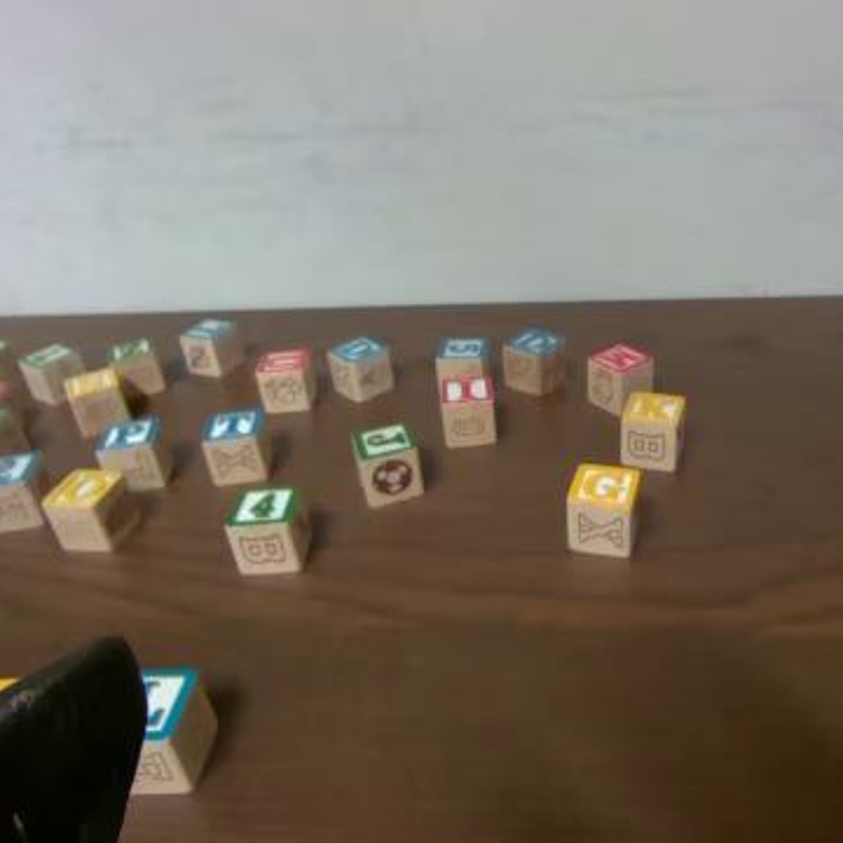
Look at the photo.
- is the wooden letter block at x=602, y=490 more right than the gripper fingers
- yes
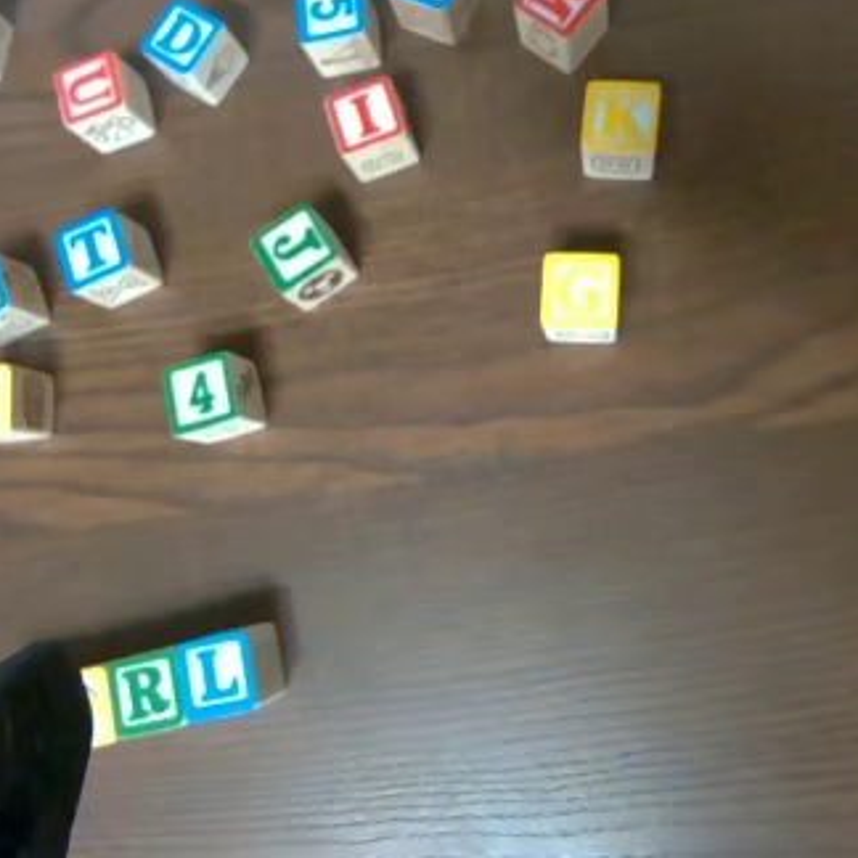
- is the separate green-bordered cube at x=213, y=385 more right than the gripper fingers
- no
